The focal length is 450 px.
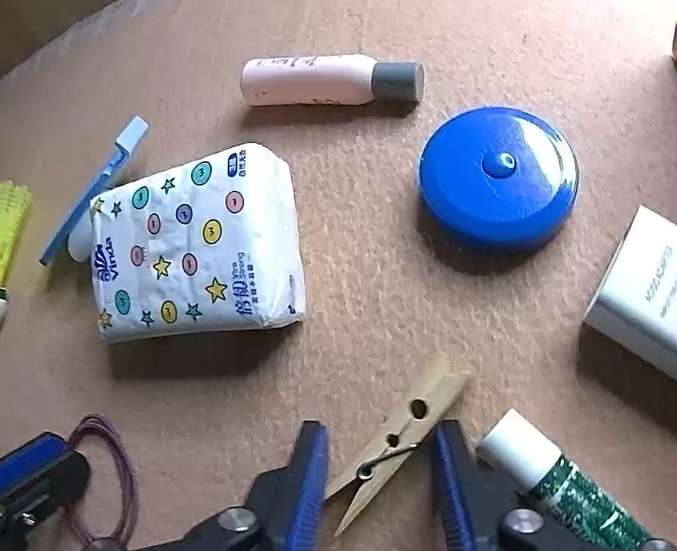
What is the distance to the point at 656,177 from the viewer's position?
121 mm

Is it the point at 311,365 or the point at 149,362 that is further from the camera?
the point at 149,362

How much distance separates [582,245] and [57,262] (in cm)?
23.5

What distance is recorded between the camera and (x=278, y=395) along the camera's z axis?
0.461 feet

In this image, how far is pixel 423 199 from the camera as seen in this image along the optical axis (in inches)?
5.34

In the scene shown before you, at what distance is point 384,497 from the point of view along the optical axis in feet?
0.393

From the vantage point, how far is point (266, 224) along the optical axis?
0.128 meters

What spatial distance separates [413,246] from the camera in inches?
5.58

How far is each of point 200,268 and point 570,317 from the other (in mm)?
109

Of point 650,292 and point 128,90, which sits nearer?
point 650,292

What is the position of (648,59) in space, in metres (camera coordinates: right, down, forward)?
(0.121, -0.091, 0.135)

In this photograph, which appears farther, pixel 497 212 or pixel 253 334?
pixel 253 334

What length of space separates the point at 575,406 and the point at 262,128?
15.5cm

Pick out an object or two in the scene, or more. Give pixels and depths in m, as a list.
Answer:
- wooden clothespin (399, 447): 0.117 m
- glue stick (560, 487): 0.092 m

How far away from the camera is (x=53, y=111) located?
0.266m

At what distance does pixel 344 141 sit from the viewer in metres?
0.164

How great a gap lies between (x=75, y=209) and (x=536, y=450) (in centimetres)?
19.4

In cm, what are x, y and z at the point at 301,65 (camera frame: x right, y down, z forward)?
(-1.5, -8.1, 16.0)
